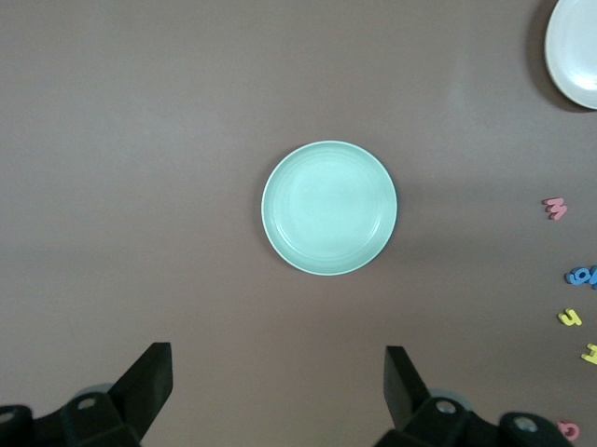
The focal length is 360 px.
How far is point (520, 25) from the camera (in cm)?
52.0
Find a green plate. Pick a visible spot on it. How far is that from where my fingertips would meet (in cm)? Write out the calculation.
Where the fingertips would meet: at (278, 363), depth ≈ 16.4 cm
Green plate: at (328, 204), depth ≈ 55.1 cm
Forward = object depth - fingertip depth = 55.1 - 16.4 = 38.7 cm
Right of the fingertips ≈ 5.2 cm
Down from the fingertips ≈ -9.7 cm
Total distance = sqrt(forward^2 + right^2 + down^2) = sqrt(38.7^2 + 5.2^2 + (-9.7)^2) = 40.2 cm
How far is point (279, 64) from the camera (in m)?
0.519
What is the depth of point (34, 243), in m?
0.555
